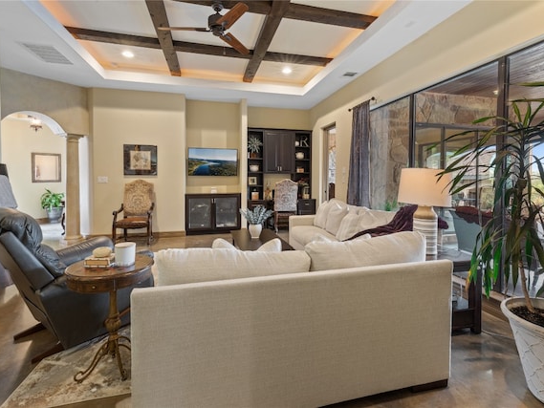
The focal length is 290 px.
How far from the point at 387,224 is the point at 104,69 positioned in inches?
208

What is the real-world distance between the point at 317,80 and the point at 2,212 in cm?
474

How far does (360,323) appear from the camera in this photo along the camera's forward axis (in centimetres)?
146

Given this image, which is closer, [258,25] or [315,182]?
[258,25]

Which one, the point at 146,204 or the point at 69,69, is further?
the point at 146,204

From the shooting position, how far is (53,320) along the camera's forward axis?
6.28 ft

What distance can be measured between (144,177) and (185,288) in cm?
531

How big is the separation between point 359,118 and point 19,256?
14.9 ft

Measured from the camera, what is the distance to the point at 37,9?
3.16 meters

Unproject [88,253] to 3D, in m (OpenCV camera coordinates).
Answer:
(-1.68, 0.46, 2.72)

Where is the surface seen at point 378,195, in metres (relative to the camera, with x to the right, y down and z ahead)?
(1.74, -0.14, 4.70)

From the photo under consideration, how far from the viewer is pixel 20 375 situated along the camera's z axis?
1838mm

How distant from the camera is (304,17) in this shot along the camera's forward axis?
3381mm

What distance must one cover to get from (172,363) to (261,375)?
41cm

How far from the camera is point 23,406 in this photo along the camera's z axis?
1574 millimetres

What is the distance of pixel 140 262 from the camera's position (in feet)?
6.27

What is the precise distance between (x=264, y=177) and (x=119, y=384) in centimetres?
561

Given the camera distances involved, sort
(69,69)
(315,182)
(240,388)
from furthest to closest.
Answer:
(315,182) > (69,69) > (240,388)

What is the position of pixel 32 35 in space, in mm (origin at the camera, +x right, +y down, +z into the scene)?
(-2893, -2033, 3609)

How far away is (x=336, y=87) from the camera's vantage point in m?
5.48

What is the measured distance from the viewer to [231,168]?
6733mm

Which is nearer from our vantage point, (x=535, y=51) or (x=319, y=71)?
(x=535, y=51)

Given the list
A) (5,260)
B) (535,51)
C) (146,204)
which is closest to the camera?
(5,260)
